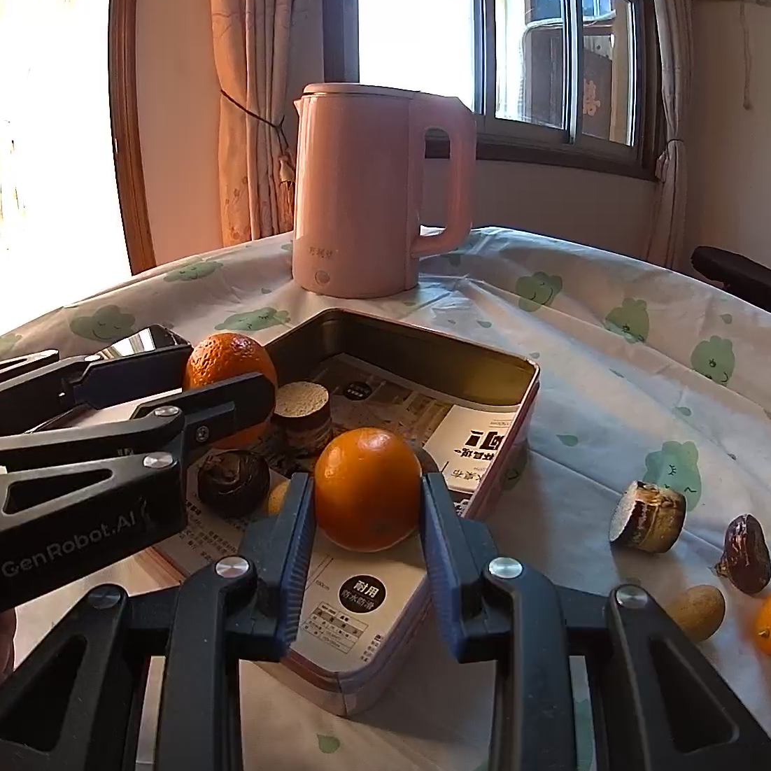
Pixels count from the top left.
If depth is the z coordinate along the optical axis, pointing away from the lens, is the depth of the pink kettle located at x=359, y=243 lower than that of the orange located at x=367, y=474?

No

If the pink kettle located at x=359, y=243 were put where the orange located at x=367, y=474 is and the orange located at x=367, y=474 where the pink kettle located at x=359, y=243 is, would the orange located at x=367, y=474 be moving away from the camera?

Yes

